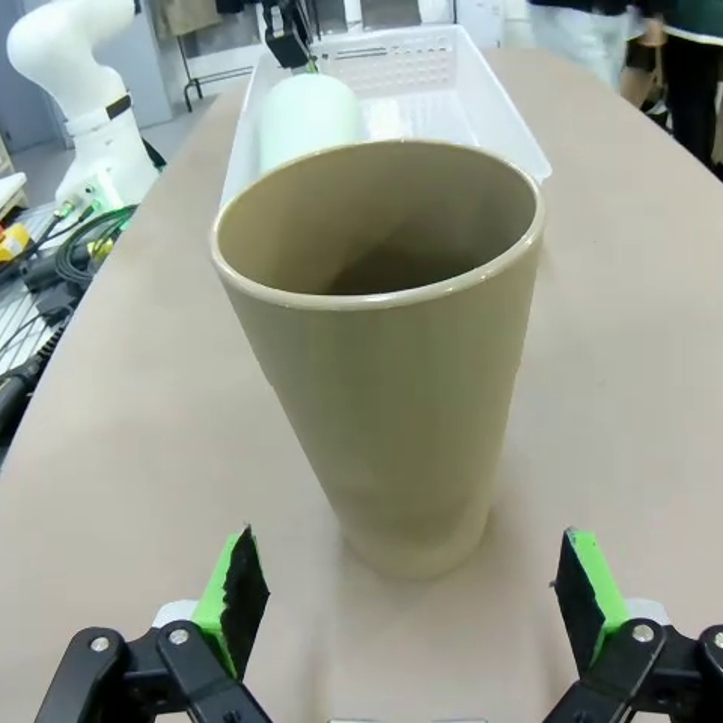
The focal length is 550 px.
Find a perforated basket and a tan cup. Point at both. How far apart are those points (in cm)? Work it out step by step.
Perforated basket: pixel (422, 82), depth ~ 51.6 cm
Tan cup: pixel (378, 262), depth ~ 18.5 cm
Difference across the image ~ 27.5 cm
Depth difference = 51.6 - 18.5 = 33.1 cm
Straight-line distance = sqrt(difference across the image**2 + depth difference**2) = sqrt(27.5**2 + 33.1**2) = 43.0 cm
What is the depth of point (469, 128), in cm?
49.3
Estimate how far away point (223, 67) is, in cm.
347.7
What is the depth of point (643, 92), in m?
1.974
